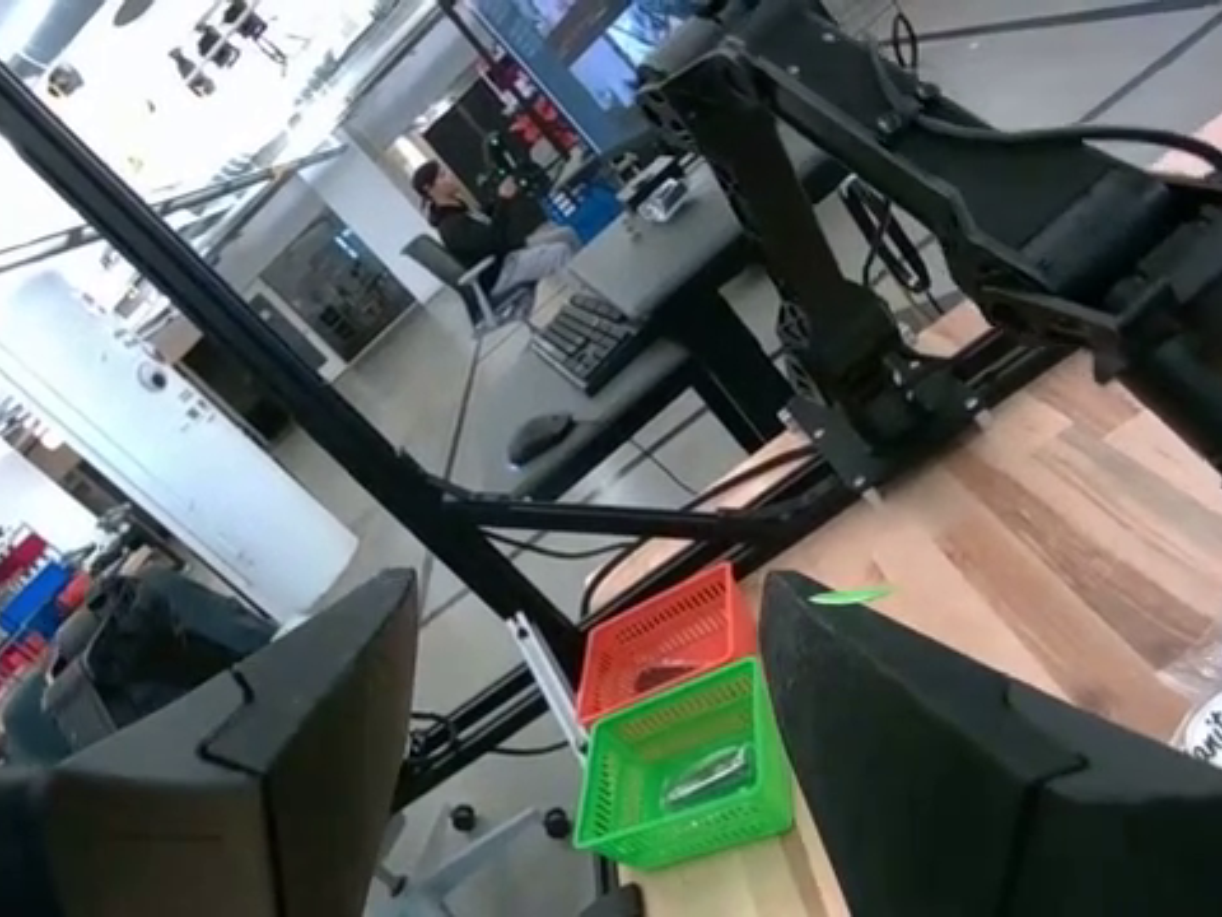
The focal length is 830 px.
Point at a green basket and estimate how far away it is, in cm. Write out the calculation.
Location: (706, 714)
Opposite edges: (652, 698), (696, 855)
Size in the image = √((696 - 652)² + (855 - 698)²) = 163 px
Real size ≈ 11.5 cm
Depth = focal length × real size / size in the image = 830 × 11.5 / 163 = 58.6 cm
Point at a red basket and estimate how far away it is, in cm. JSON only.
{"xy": [683, 632], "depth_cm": 71.9}
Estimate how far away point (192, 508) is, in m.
4.363
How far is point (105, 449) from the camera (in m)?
4.191
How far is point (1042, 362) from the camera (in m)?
0.680
